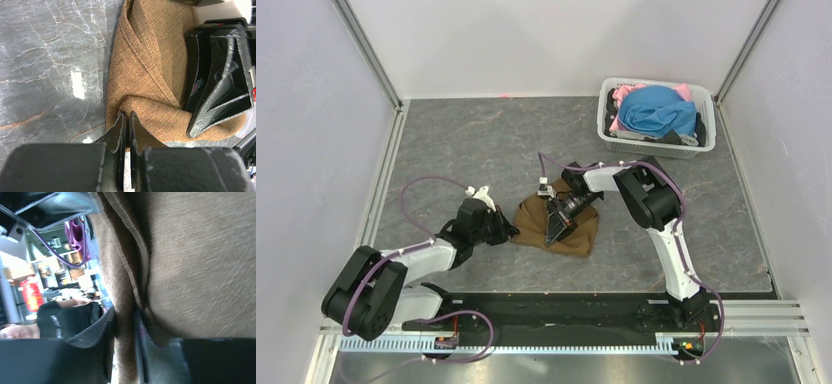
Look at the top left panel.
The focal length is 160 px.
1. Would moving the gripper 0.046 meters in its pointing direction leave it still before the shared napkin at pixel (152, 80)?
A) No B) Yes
A) No
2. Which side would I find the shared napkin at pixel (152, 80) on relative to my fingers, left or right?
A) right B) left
A) right
